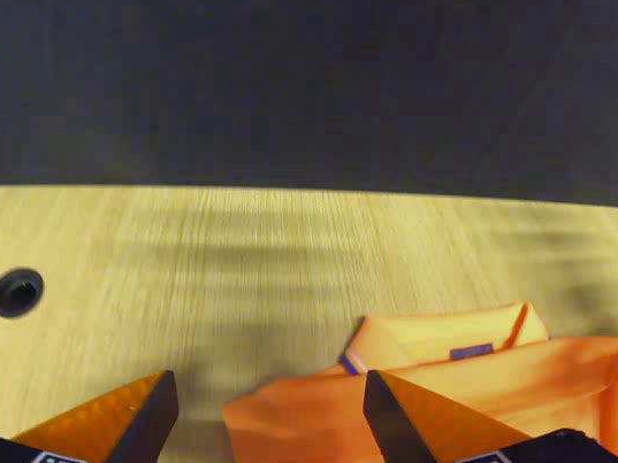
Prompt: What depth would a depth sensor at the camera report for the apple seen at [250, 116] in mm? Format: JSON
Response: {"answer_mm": null}

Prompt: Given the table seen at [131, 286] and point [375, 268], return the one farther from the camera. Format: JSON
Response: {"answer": "point [375, 268]"}

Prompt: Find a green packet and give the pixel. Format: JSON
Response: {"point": null}

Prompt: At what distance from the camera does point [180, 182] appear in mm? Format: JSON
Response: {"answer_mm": 336}

